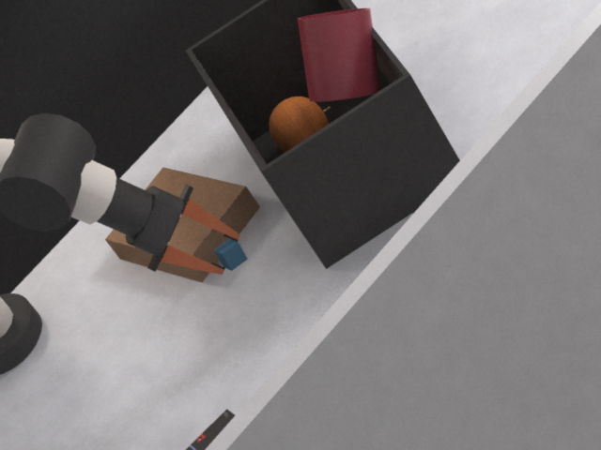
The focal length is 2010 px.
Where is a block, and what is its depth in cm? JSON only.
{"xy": [230, 254], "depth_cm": 228.2}
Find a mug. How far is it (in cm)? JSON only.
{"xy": [339, 54], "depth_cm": 231.5}
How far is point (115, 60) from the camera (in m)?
2.794
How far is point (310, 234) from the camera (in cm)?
232.1
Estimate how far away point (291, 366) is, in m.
1.721
